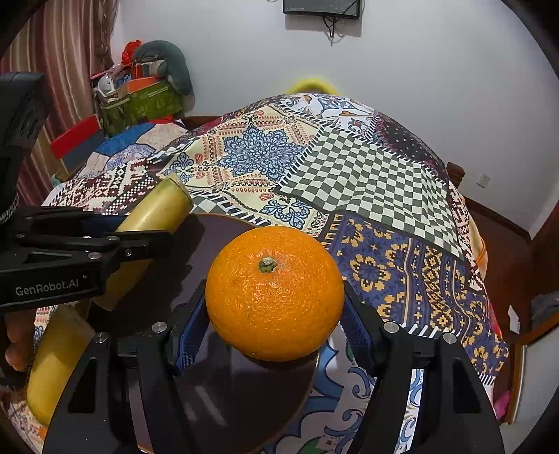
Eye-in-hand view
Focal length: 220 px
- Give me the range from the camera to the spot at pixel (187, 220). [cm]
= 18.5
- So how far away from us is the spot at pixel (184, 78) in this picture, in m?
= 1.128
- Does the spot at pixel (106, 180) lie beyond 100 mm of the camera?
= Yes.
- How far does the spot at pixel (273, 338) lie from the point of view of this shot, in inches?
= 2.9
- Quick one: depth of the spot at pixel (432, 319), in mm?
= 133
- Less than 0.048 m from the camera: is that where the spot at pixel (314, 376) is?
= No.
